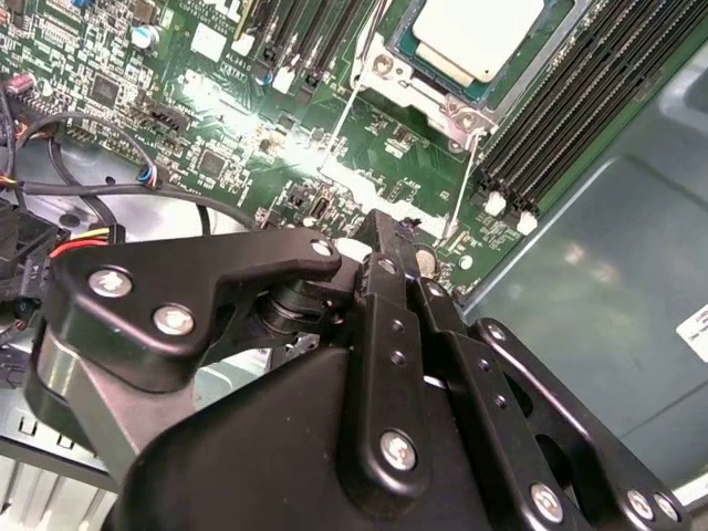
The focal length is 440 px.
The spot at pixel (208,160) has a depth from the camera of 0.224 metres.
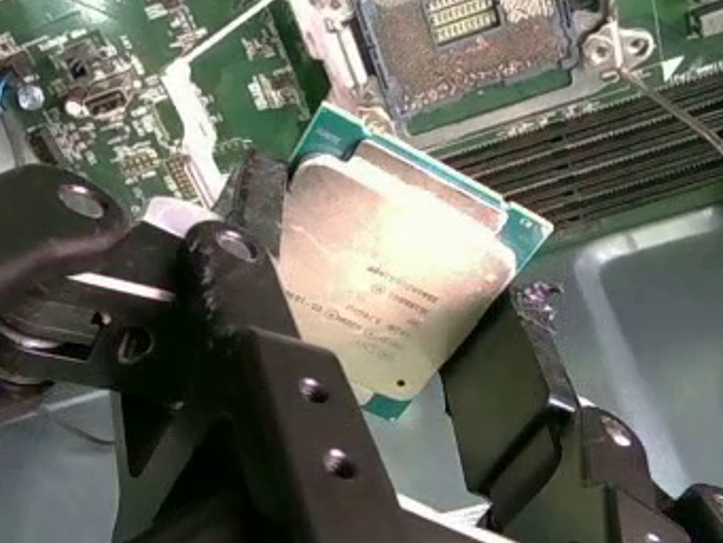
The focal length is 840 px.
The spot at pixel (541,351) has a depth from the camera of 0.136 metres.
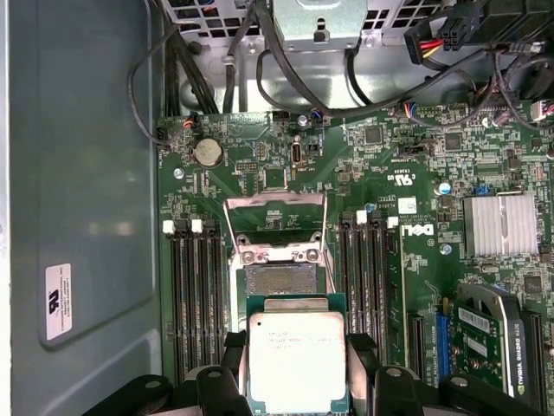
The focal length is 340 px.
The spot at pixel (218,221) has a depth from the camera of 0.255 metres.
